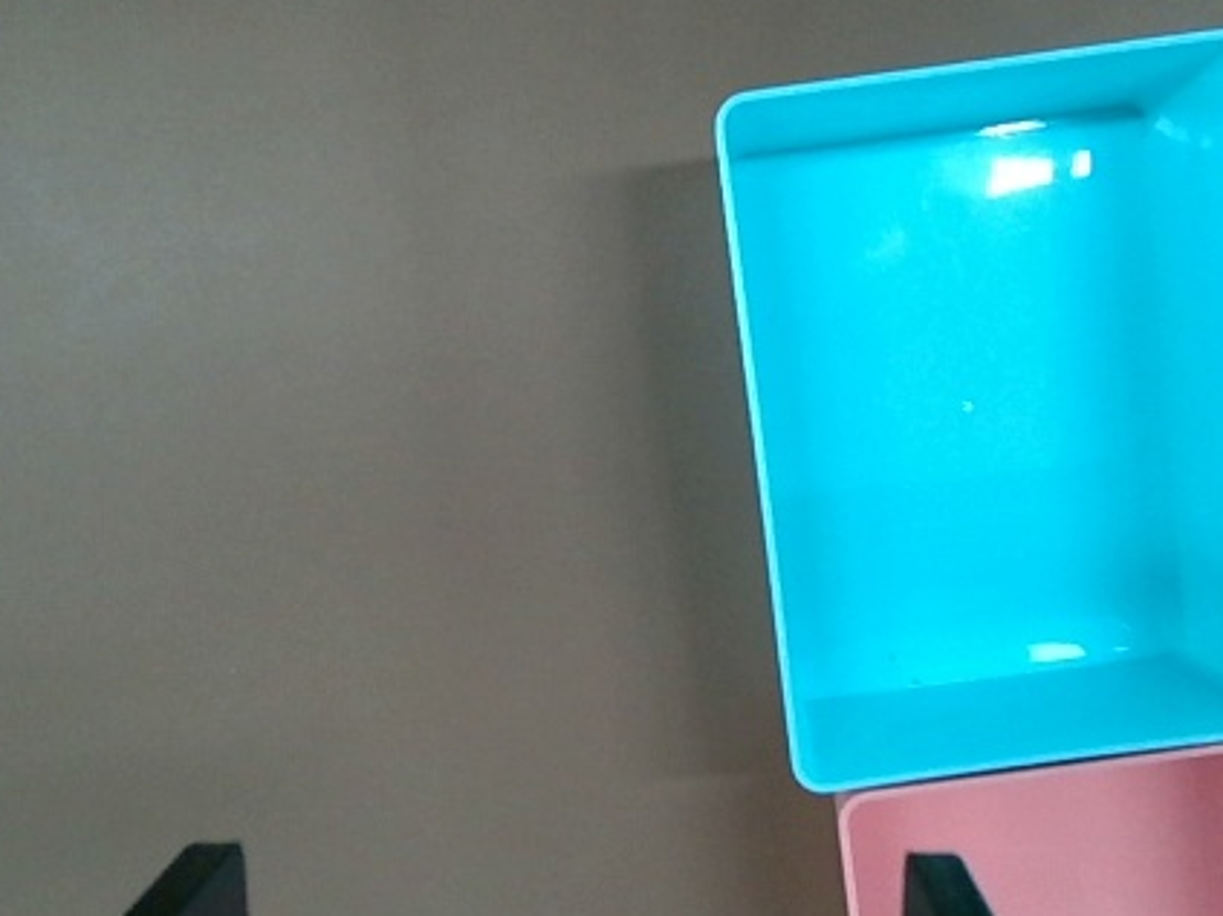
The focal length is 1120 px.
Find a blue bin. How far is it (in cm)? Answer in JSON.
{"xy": [1007, 278], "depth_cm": 58.4}
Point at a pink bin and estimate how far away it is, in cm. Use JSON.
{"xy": [1181, 882], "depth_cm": 61.7}
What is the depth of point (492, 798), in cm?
62.0
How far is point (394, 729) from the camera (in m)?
0.61
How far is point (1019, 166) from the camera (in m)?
0.58
